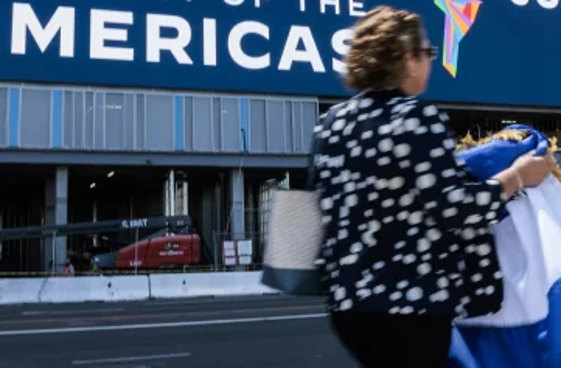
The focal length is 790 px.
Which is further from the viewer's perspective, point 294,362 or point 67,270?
point 67,270

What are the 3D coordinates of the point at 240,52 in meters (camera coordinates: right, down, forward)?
(-1.90, -6.21, 36.91)

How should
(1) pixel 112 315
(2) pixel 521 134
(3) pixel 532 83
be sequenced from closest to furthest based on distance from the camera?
1. (2) pixel 521 134
2. (1) pixel 112 315
3. (3) pixel 532 83

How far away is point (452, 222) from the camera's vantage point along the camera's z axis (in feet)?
8.29

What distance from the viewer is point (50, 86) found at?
33.8 metres

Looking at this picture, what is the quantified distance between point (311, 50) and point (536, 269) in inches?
1416

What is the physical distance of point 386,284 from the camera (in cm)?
252

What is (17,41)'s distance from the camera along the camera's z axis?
33.1 meters

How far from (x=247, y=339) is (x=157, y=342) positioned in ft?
4.10

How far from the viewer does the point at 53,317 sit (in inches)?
606

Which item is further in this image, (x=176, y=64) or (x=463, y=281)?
(x=176, y=64)

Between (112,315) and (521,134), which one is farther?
(112,315)

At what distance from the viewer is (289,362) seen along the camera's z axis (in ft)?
30.3

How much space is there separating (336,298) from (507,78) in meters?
41.6

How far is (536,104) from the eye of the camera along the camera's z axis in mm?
43383

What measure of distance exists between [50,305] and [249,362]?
1147 cm

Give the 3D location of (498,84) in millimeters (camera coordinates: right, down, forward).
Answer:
(11509, -5268, 41745)

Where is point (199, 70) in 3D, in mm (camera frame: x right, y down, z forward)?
(-3709, -5206, 36088)

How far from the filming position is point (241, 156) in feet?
121

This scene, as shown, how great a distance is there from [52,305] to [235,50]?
65.2 feet

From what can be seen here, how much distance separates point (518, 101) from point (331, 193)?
4190 centimetres

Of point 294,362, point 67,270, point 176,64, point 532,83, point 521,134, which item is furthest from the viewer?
point 532,83

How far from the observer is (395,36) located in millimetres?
2700
